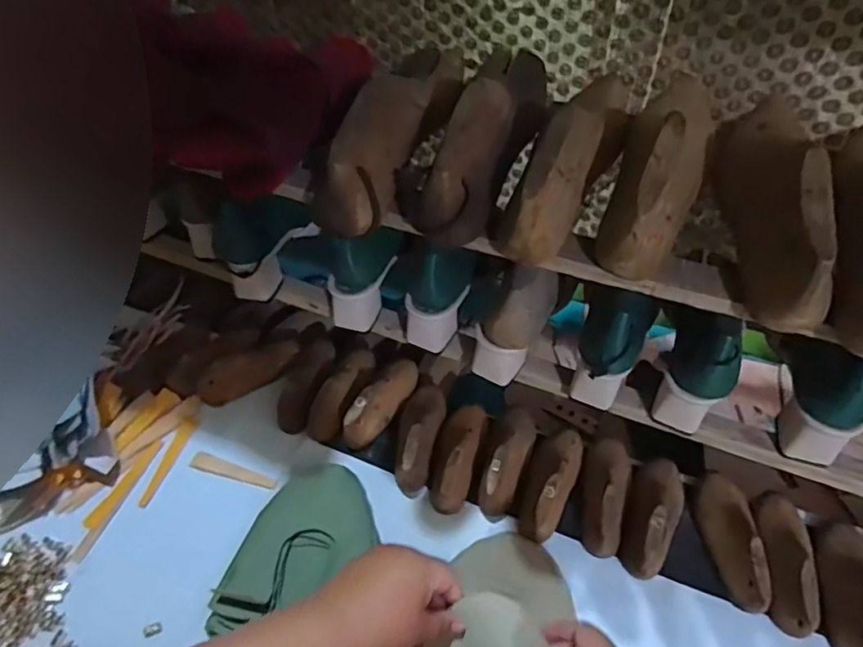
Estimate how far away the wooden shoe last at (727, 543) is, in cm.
57.3
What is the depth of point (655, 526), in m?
0.569
